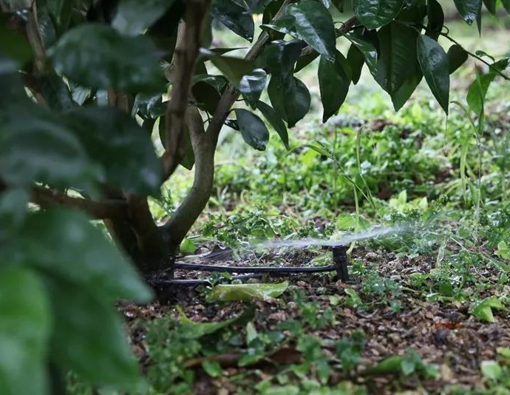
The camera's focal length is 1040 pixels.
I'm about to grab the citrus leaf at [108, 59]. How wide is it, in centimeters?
About 4.4 cm.
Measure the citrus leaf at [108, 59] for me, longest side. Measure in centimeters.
About 8.5 cm.
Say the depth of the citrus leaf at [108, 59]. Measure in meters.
About 0.776 m.
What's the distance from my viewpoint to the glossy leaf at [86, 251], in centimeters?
About 72.7 cm.
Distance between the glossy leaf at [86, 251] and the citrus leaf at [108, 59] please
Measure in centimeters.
About 14.8 cm.
